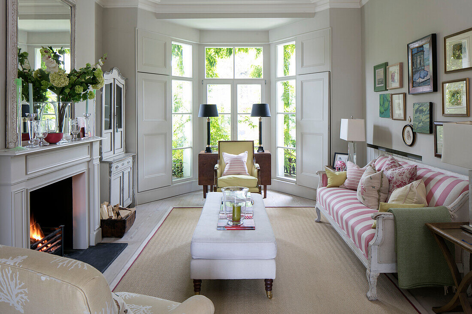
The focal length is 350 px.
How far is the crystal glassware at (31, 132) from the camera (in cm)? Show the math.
Edge pixels: (31, 112), (32, 146)
Actual size ≈ 25.6 cm
Apparent size = √((32 - 31)² + (146 - 112)²) = 34 px
Distance = focal length · actual size / apparent size = 350 · 25.6 / 34 = 263.5 cm
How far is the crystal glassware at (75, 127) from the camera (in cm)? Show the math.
Edge pixels: (75, 118), (76, 140)
Actual size ≈ 20.3 cm
Apparent size = √((76 - 75)² + (140 - 118)²) = 22 px
Distance = focal length · actual size / apparent size = 350 · 20.3 / 22 = 323.0 cm
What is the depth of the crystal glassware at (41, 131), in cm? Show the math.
Edge pixels: (39, 120), (41, 146)
Actual size ≈ 19.8 cm
Apparent size = √((41 - 39)² + (146 - 120)²) = 26 px
Distance = focal length · actual size / apparent size = 350 · 19.8 / 26 = 266.5 cm
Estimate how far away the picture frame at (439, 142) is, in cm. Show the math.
Edge pixels: (438, 121), (438, 157)
Actual size ≈ 32.9 cm
Apparent size = 157 - 121 = 36 px
Distance = focal length · actual size / apparent size = 350 · 32.9 / 36 = 319.9 cm
